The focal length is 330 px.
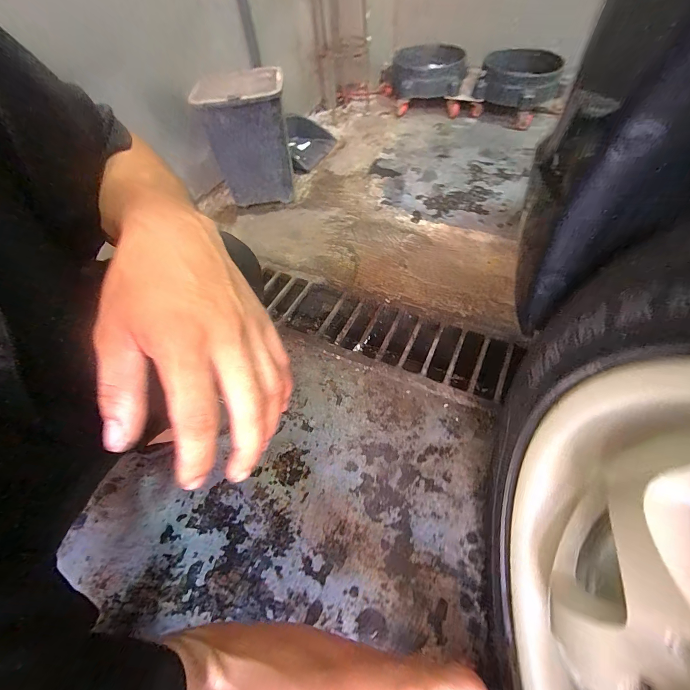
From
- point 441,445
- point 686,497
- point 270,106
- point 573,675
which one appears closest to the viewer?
point 686,497

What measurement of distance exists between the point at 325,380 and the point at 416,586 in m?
0.376

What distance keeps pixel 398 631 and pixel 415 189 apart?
110.6 cm

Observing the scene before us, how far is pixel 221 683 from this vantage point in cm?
25.9

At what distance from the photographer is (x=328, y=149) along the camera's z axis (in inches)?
49.94

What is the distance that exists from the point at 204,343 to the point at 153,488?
52.8 centimetres

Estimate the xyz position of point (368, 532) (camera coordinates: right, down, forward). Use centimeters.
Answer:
(3.8, 30.1, 53.3)

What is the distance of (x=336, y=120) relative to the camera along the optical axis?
137.0cm

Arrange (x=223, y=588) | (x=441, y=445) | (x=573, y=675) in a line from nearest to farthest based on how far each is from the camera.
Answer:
(x=573, y=675), (x=223, y=588), (x=441, y=445)

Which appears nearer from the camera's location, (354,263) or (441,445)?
(441,445)

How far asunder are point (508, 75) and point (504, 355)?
1.129 meters

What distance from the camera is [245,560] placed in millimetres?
522

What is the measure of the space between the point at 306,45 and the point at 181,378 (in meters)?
1.559

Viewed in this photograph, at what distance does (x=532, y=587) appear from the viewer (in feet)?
1.242

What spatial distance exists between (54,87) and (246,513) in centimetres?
57.0

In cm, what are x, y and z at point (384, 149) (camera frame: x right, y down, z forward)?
(14.6, -72.6, 123.3)

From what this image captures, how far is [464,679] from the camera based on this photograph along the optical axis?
1.149 feet

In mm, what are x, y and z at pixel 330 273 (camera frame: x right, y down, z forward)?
(-38, -191, 884)

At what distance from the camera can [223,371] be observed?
180 mm

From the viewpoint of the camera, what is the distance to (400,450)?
0.606 meters

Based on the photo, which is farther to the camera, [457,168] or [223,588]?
[457,168]

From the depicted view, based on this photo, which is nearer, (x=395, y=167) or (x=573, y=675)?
(x=573, y=675)

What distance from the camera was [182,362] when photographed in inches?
6.35
